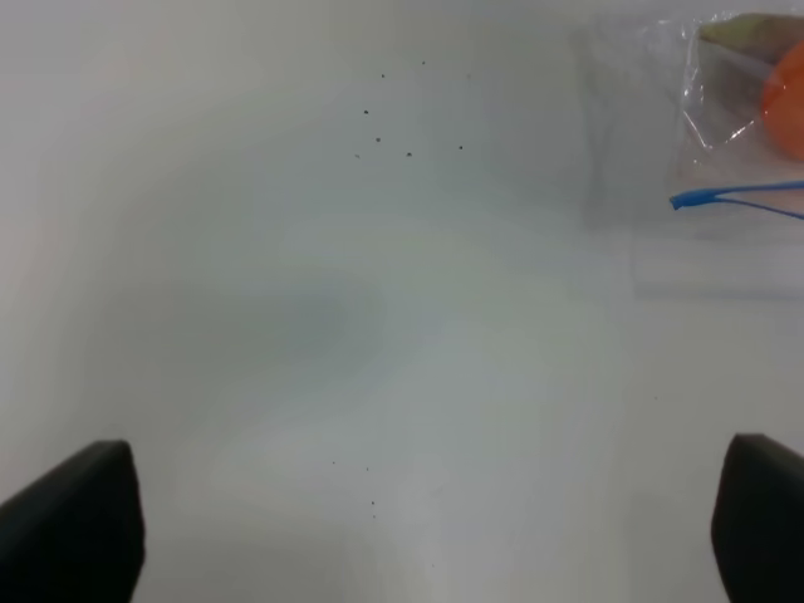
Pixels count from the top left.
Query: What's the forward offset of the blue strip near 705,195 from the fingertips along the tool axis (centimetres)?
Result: 35.9 centimetres.
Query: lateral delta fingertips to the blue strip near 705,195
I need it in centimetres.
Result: Right by 18.1 centimetres.
